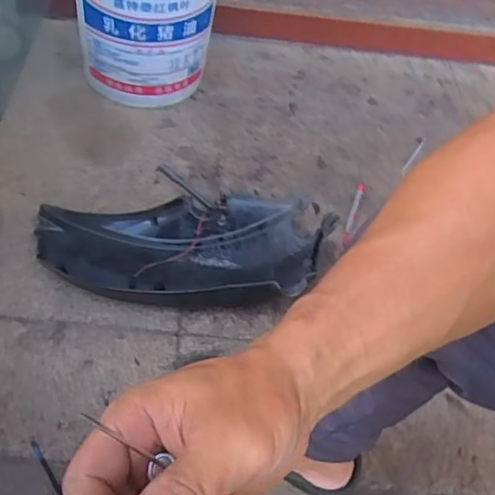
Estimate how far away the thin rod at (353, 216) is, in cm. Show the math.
Edges: (362, 182), (343, 244)
Actual size ≈ 11.8 cm
Apparent size = sqrt((362 - 343)^2 + (244 - 182)^2) = 65 px
Focal length ≈ 570 px
Depth = focal length * actual size / apparent size = 570 * 11.8 / 65 = 103.5 cm
